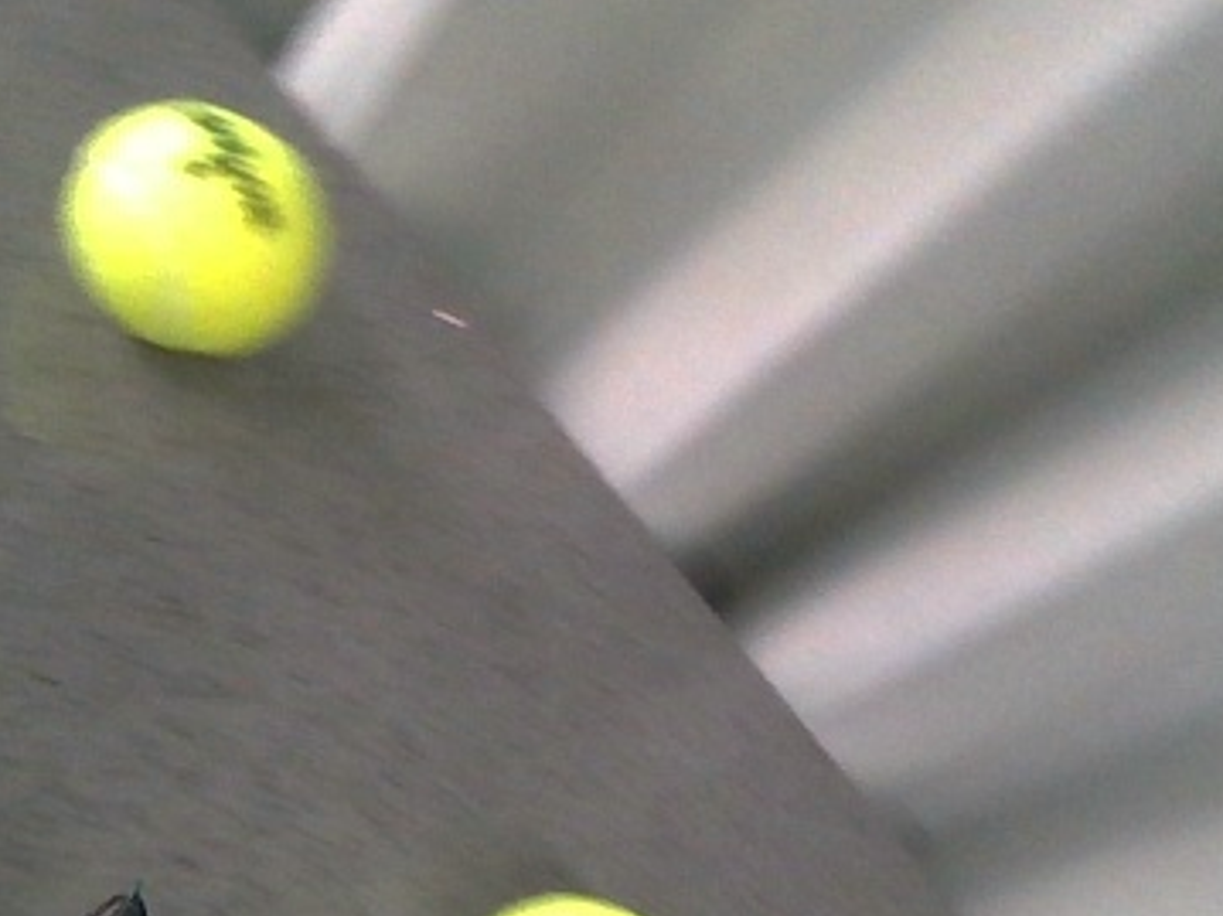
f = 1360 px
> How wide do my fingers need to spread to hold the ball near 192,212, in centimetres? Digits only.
7.4
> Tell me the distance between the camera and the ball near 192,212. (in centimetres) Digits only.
36.0
